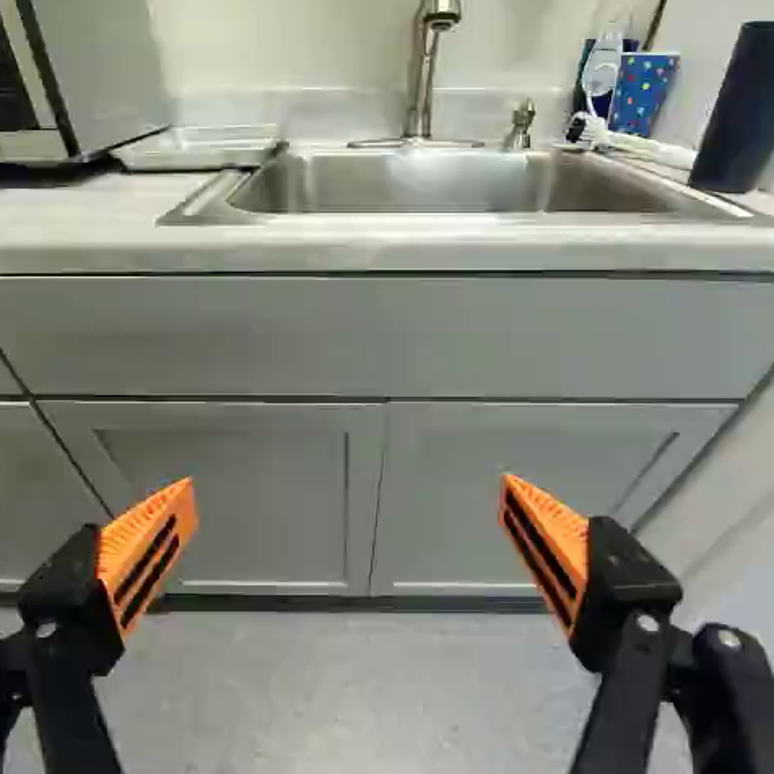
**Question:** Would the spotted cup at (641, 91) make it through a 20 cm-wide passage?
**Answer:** Yes.

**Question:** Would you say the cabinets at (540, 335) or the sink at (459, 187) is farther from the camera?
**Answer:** The sink.

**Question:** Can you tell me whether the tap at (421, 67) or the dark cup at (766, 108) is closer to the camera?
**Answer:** The dark cup.

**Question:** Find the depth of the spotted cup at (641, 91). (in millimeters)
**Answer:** 627 mm.

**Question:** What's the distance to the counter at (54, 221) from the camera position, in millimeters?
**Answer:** 397 mm.

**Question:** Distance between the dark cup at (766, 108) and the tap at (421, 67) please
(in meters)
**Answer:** 0.475 m.

